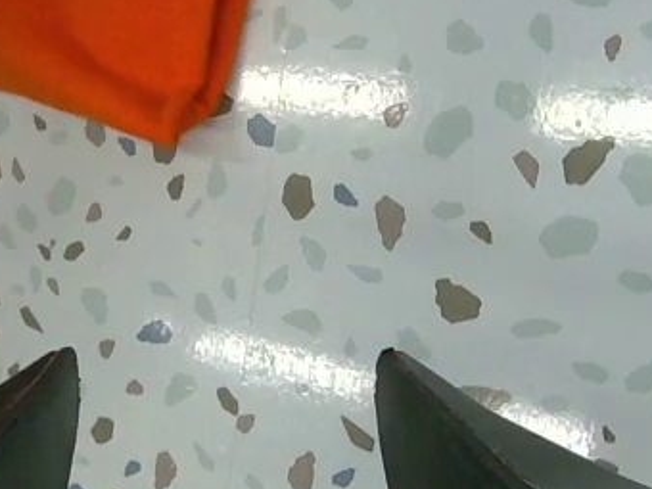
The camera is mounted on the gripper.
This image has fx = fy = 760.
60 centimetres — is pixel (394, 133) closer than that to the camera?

yes

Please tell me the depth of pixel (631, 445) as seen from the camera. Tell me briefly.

Roughly 27.7 centimetres.

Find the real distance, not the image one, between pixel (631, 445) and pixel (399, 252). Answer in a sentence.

That's roughly 10.8 centimetres.

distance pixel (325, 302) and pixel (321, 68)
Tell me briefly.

About 9.6 centimetres.

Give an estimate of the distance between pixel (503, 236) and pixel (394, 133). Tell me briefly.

Somewhere around 5.8 centimetres.

